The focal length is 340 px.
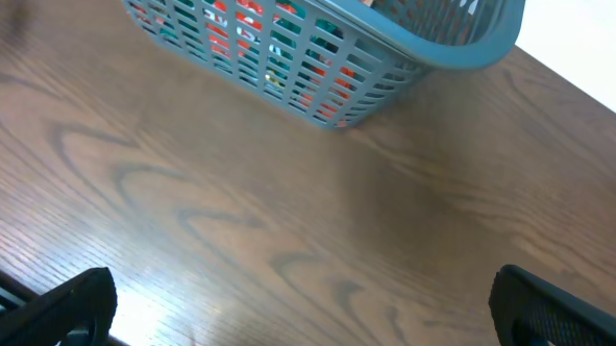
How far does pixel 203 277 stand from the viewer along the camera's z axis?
42.0 centimetres

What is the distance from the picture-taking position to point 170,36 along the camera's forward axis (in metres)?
0.430

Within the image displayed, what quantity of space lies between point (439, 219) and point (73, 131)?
519mm

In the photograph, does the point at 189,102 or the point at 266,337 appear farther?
the point at 189,102

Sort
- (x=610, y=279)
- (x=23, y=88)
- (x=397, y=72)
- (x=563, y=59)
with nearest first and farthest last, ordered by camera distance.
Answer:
1. (x=397, y=72)
2. (x=23, y=88)
3. (x=610, y=279)
4. (x=563, y=59)

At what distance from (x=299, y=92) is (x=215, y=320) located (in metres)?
0.297

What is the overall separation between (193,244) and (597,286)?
622 millimetres

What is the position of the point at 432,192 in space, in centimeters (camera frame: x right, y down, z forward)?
(18.9, 2.9, 51.5)

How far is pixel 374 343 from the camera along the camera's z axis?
445 mm

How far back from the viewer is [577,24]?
54.8 centimetres

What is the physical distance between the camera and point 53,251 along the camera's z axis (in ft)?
1.291

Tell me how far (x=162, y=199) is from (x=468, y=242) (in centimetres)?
44.1

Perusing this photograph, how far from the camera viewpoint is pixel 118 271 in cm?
40.3

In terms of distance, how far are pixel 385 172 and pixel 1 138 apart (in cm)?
50.4

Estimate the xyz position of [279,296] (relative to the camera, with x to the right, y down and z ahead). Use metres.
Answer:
(-0.036, 0.159, 0.434)

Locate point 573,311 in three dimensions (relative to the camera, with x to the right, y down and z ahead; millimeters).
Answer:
(53, 28, 67)

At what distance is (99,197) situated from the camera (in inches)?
16.42

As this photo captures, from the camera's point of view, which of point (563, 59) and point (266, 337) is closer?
point (266, 337)

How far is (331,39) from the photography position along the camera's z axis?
276 millimetres

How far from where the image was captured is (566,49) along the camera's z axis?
591 millimetres

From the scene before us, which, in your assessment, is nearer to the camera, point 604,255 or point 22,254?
point 22,254

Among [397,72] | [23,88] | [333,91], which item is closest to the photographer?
[397,72]

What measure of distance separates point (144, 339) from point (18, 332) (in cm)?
39.4
